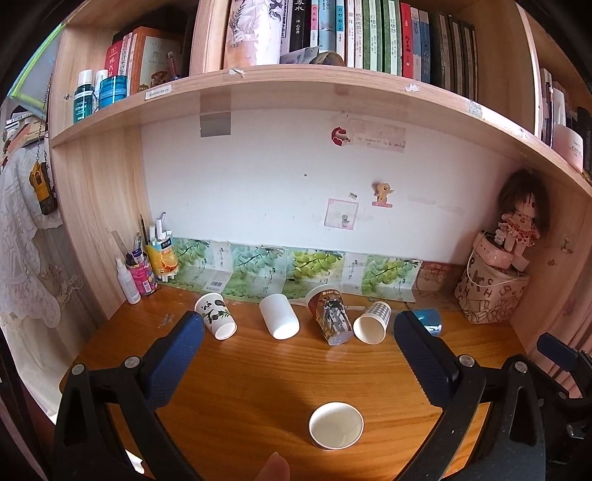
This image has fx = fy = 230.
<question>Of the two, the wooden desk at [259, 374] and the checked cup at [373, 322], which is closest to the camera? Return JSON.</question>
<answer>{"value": "wooden desk"}</answer>
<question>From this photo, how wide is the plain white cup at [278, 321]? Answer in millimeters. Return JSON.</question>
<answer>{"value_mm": 65}</answer>
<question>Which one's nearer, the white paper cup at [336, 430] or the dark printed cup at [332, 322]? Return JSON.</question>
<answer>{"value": "white paper cup"}</answer>
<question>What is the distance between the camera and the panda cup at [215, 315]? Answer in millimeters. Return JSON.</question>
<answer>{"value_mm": 426}</answer>
